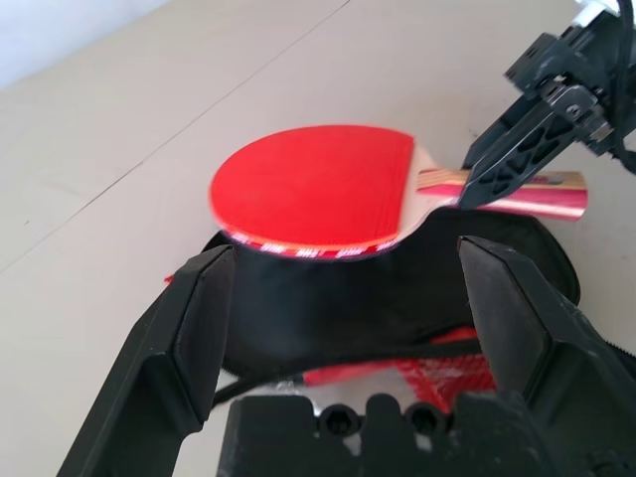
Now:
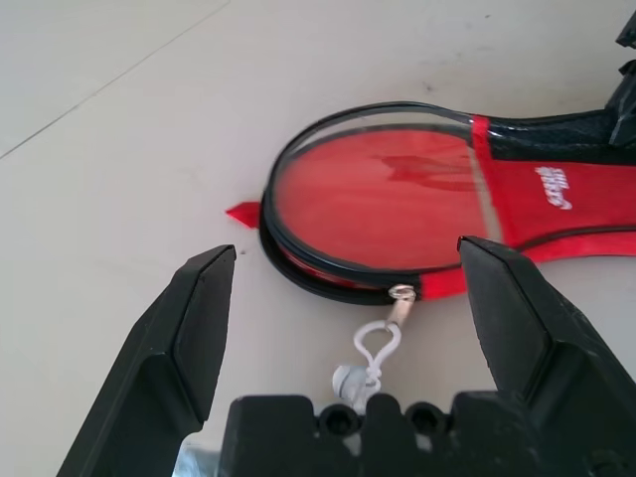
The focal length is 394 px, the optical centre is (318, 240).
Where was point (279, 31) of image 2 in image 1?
[319, 85]
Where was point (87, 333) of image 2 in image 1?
hidden
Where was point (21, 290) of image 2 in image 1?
[94, 330]
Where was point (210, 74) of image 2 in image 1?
[256, 128]
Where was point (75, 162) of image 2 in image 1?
[139, 214]
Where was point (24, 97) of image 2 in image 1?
[99, 157]
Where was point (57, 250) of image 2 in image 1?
[123, 294]
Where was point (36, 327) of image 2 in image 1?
[106, 364]
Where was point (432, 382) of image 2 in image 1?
hidden
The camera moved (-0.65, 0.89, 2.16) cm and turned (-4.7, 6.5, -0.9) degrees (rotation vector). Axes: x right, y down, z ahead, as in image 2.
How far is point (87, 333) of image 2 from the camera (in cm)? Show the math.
Match in image 1: hidden, so can't triangulate
Depth ≈ 25.5 cm
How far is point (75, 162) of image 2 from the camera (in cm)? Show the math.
Match in image 1: (139, 214)
Lens distortion: small
Without the rotation = (139, 214) rotated by (4.7, -6.5, 0.9) degrees = (81, 175)
Parallax in y = 175 - 162 = 13 px
Pixels from centre = 175 - 240 = -65 px
Depth = (focal length · move down - pixels from centre · move ahead) / parallax = (394 · 0.89 - (-65) · 2.16) / 13 = (350.66 - (-140.4)) / 13 = 491.06 / 13 = 37.8 cm
